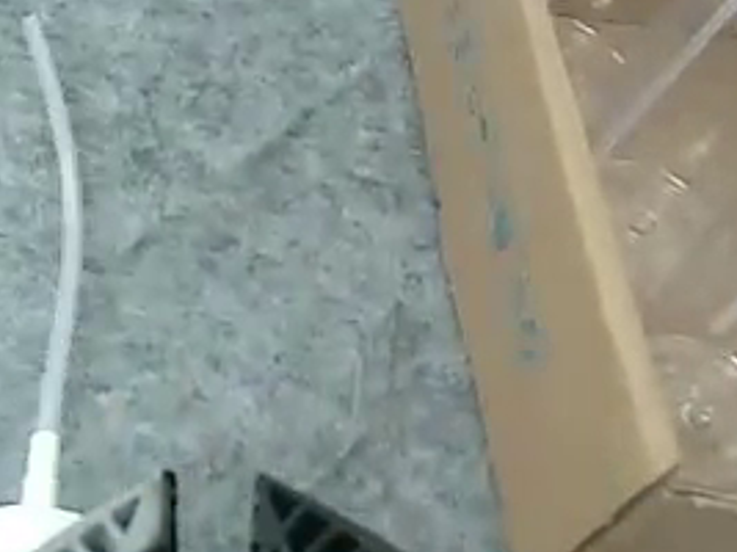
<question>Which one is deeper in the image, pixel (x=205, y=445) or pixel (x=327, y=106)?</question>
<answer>Pixel (x=327, y=106).</answer>
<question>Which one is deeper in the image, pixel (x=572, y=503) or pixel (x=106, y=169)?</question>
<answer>Pixel (x=106, y=169).</answer>
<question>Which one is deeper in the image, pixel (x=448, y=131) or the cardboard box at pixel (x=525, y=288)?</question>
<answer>Pixel (x=448, y=131).</answer>
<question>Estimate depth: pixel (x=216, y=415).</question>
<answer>21.8cm.</answer>
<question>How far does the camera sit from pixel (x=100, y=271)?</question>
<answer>22.8cm.</answer>
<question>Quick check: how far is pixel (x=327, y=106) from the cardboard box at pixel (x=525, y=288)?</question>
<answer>6.7cm.</answer>
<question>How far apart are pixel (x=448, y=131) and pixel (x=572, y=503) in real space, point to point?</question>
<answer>9.3cm.</answer>
